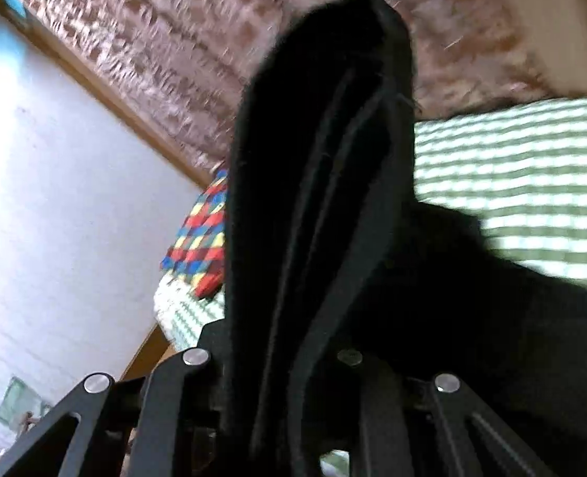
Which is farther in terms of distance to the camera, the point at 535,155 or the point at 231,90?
the point at 231,90

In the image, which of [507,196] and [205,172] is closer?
[507,196]

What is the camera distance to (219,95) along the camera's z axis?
72.2cm

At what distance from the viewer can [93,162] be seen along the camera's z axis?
147.9 cm

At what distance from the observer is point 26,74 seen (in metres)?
1.170

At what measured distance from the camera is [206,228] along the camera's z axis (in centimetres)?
78.9

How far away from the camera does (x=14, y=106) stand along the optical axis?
114.8 centimetres

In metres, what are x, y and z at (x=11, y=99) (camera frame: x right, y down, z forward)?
(-1.549, -0.750, 1.131)

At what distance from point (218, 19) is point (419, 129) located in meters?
0.409

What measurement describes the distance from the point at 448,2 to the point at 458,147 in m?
0.210

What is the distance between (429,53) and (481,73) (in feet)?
0.277

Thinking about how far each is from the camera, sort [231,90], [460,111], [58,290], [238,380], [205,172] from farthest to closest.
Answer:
[58,290] → [205,172] → [231,90] → [460,111] → [238,380]

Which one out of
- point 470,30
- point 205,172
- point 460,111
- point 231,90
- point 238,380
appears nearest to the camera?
point 238,380

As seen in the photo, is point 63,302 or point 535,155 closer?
point 535,155

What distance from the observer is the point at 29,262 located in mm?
1239

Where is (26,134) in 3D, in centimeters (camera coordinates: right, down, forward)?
(-143.2, -54.5, 121.5)

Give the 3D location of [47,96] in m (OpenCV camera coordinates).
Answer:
(-1.368, -0.780, 1.276)

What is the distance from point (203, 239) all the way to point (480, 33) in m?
0.711

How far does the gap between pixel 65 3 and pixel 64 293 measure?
138.9cm

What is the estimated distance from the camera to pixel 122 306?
5.152 feet

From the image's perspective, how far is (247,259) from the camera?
80 mm

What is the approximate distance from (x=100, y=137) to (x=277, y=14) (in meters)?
1.536

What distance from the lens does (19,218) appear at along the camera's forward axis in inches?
47.50
